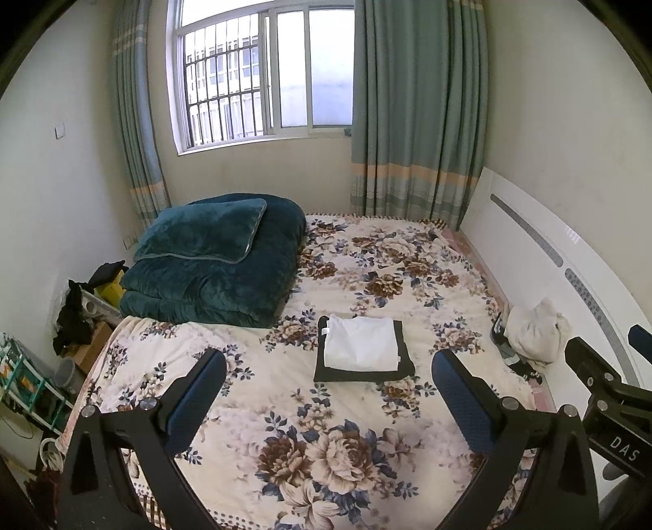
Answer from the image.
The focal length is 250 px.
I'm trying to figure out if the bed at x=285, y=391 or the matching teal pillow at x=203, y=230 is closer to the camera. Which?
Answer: The bed
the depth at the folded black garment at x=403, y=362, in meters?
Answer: Roughly 0.714 meters
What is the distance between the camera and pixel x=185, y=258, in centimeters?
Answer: Roughly 96.8 centimeters
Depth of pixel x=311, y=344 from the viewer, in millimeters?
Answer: Roughly 819 millimeters
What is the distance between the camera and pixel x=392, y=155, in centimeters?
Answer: Roughly 145.1 centimeters
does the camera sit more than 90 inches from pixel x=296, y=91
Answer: No
